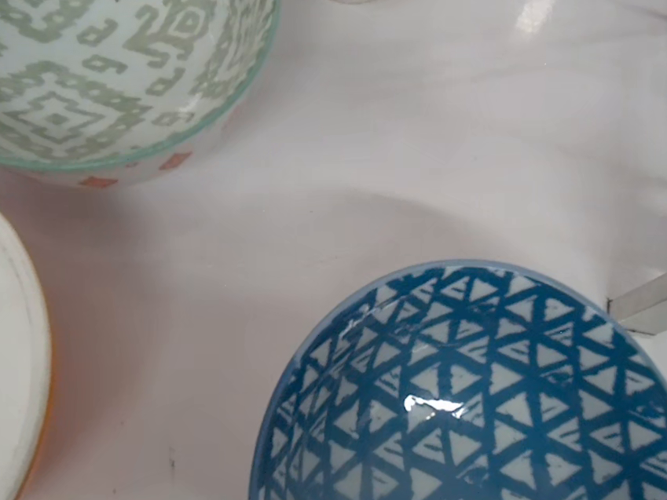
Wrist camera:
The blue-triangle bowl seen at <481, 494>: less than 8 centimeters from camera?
No
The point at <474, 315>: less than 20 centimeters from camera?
Yes
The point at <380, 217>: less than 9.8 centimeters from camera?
No
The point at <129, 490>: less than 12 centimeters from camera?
No
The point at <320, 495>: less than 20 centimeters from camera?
Yes
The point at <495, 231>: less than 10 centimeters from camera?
No
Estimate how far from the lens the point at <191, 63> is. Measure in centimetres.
20.6
